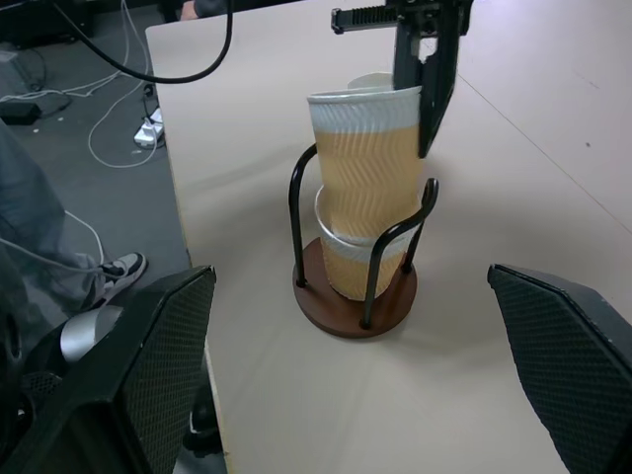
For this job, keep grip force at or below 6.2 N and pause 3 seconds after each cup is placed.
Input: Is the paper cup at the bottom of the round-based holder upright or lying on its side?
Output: It is upright.
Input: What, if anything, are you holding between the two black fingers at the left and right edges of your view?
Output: I'm not holding anything between those two fingers.
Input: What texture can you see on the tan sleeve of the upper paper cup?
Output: Wavy ridges
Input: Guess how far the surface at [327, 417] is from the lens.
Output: ~26.8 cm
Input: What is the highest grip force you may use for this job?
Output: The highest grip force I may use is 6.2 N.
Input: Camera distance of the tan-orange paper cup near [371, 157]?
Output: ~21.2 cm
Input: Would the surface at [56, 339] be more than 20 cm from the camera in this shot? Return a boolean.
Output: true
